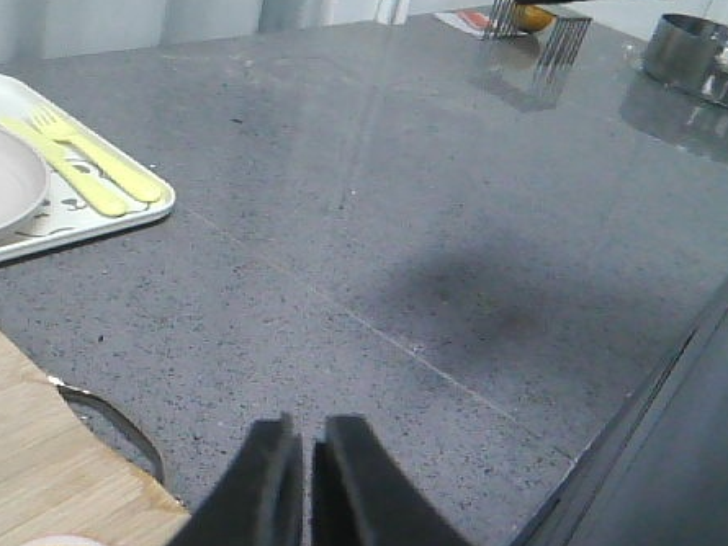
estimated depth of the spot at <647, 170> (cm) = 95
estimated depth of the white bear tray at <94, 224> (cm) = 55
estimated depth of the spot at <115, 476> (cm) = 36
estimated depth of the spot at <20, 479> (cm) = 34
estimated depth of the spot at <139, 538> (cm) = 34
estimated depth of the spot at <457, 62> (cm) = 116
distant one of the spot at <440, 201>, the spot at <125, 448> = spot at <440, 201>
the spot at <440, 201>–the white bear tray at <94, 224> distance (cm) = 32
